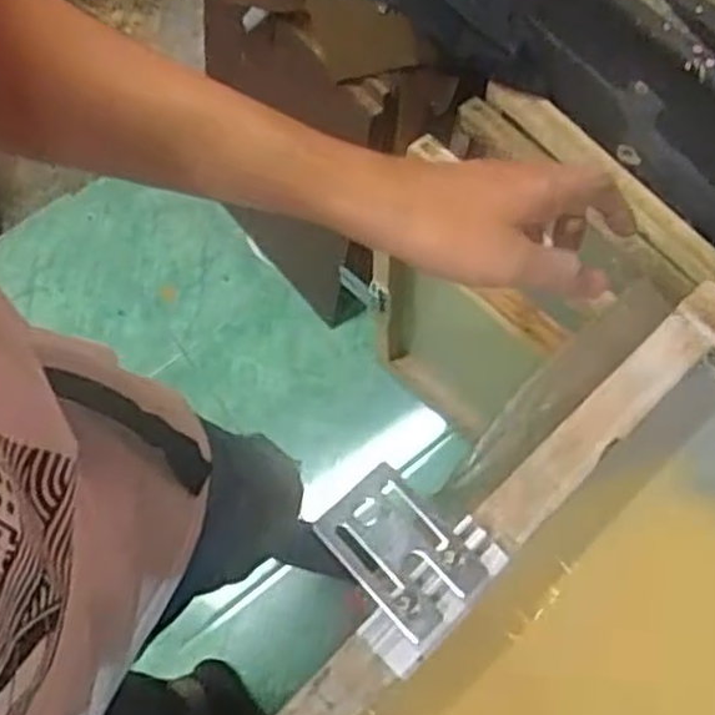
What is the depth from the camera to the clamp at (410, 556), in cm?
43.2
